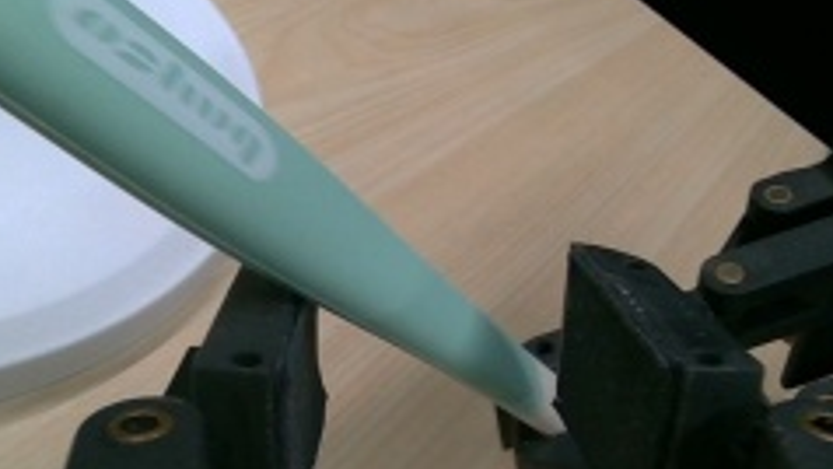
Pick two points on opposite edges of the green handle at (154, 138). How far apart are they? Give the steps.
Real size ≈ 1.4 cm
Opposite edges: (123, 185), (204, 63)
Apparent size = √((204 - 123)² + (185 - 63)²) = 146 px
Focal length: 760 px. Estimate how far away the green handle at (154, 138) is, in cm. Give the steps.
Depth = focal length · real size / apparent size = 760 · 1.4 / 146 = 7.3 cm
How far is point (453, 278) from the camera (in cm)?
24.2
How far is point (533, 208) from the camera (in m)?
0.282
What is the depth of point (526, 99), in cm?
32.7
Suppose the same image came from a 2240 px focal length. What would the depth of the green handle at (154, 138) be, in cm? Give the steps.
Depth = focal length · real size / apparent size = 2240 · 1.4 / 146 = 21.5 cm
